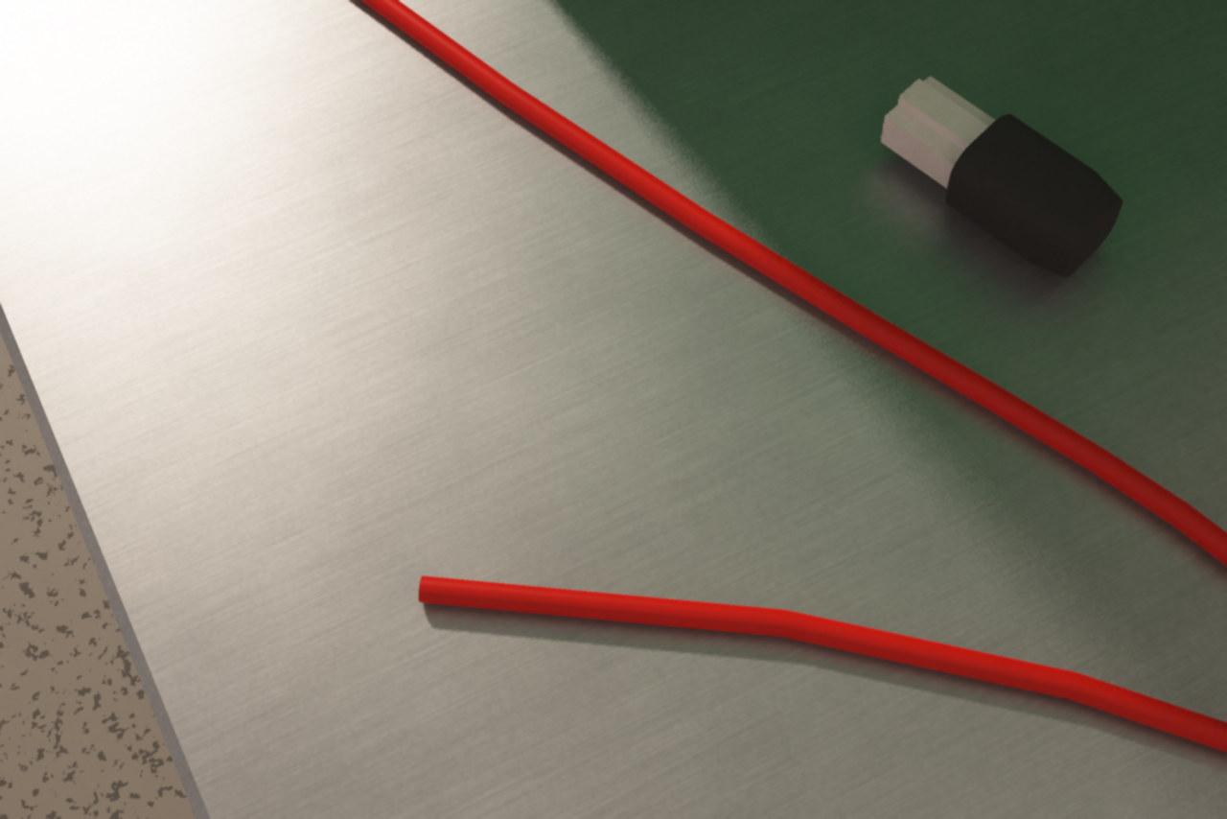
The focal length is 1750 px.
the plug seen at (1005,176) range from camera: 273 millimeters
Euclidean distance point (190,662) to the plug seen at (1005,176): 144 millimeters
camera-to-point (477,62) distance: 301 millimeters
point (871,336) camera range: 274 millimeters
greater camera distance (point (375,604), point (705,68)): Point (705,68)
range point (375,604) to point (871,336): 87 millimeters
lens-to-point (190,662) distance: 253 millimeters
range point (133,475) to point (1099,237): 156 millimeters
